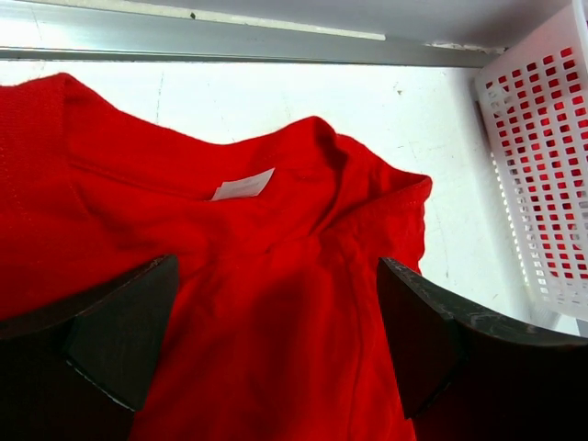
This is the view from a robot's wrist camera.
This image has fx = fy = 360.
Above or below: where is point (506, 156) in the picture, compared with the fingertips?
above
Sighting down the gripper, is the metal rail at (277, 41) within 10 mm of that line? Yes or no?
no
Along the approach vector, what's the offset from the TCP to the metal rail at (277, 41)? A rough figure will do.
15 cm
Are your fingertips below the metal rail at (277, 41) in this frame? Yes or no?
yes
